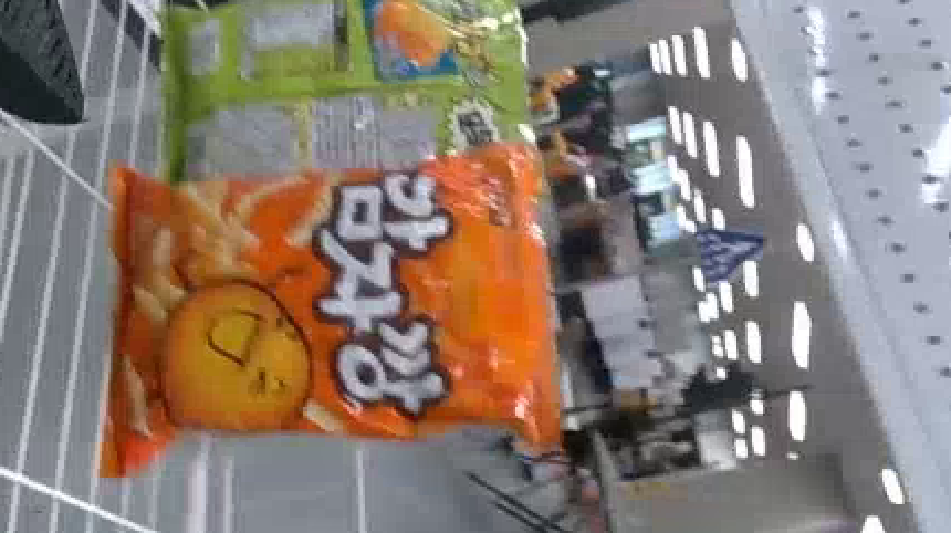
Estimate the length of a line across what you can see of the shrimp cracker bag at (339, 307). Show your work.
Actual span ≈ 21.5 cm
Edges: (117, 322), (547, 293)
Span in pixels = √((547 - 117)² + (322 - 293)²) = 431 px
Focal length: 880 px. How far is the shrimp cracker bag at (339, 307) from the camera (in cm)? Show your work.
Distance from the camera = focal length · actual span / span in pixels = 880 · 21.5 / 431 = 43.9 cm
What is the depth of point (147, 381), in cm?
41.9
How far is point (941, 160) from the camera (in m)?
0.410
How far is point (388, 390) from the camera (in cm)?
41.2
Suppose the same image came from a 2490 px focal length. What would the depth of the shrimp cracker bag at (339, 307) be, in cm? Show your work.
Distance from the camera = focal length · actual span / span in pixels = 2490 · 21.5 / 431 = 124.2 cm
